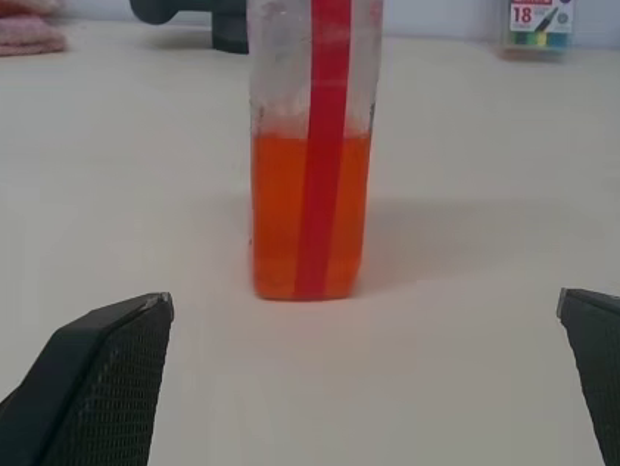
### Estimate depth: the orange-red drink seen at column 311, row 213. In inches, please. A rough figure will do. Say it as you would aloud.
Eight inches.

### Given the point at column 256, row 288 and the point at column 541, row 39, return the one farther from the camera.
The point at column 541, row 39.

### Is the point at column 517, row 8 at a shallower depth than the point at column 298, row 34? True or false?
False.

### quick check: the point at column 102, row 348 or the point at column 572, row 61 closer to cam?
The point at column 102, row 348.

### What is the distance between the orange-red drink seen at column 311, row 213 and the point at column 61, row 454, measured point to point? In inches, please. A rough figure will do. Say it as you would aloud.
Six inches.

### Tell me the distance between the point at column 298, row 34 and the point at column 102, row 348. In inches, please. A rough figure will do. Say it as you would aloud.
Six inches.

